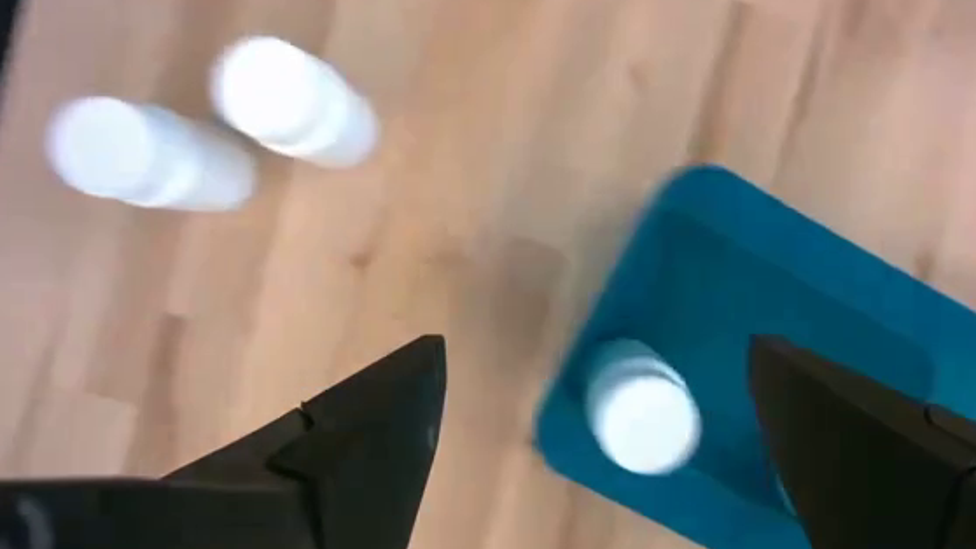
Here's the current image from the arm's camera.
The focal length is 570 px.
Give the depth of the basket located at 829,306 relative to the camera. In millimeters, please. No need to be exact. Leave out the unit.
272
how far left or right do the fingers have to go to be in line with the basket located at 829,306
In millimeters, please. No need to be exact.
right 121
